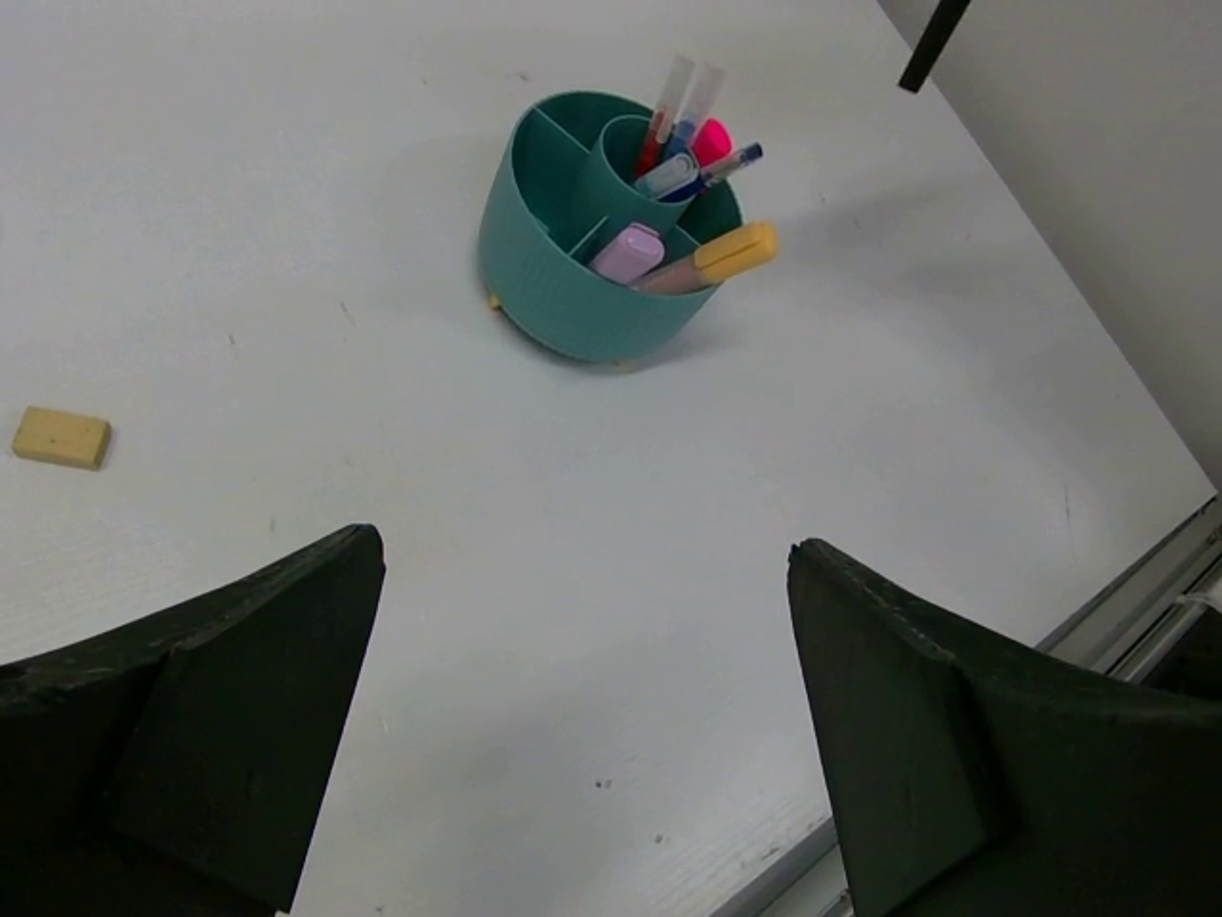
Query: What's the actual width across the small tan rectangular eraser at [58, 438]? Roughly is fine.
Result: Just about 2 cm.
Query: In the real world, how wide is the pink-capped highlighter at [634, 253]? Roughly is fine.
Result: It measures about 2 cm.
